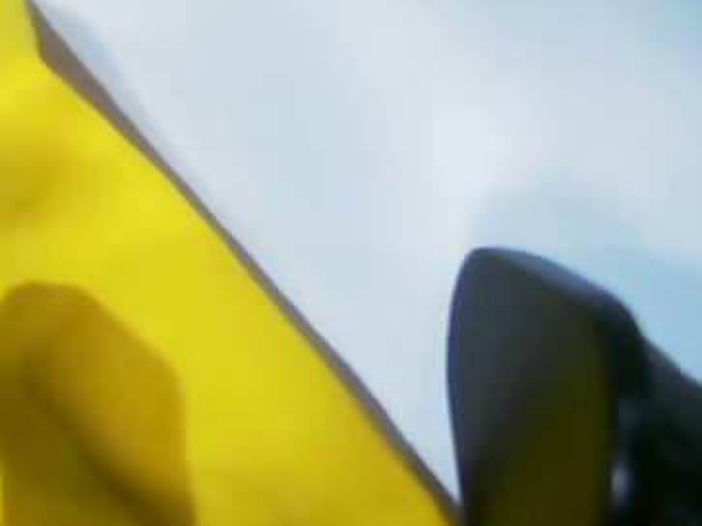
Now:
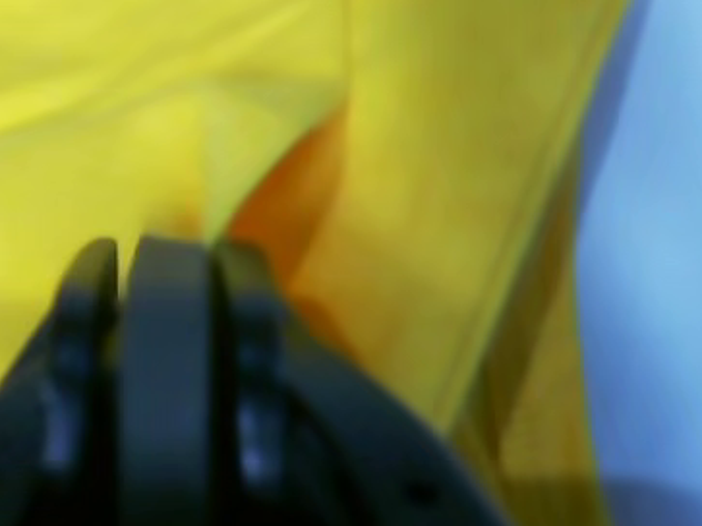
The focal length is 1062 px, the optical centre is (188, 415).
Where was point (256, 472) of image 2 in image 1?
moved
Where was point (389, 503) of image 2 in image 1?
on the gripper
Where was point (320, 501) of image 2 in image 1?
on the gripper
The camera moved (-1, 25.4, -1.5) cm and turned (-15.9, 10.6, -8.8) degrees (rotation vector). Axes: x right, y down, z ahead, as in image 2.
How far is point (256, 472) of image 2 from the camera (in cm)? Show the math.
Same point in image 1: it moved, so can't triangulate
Depth ≈ 9.1 cm
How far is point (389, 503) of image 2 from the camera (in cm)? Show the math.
Same point in image 1: it moves with the camera, so can't triangulate
Depth ≈ 8.1 cm
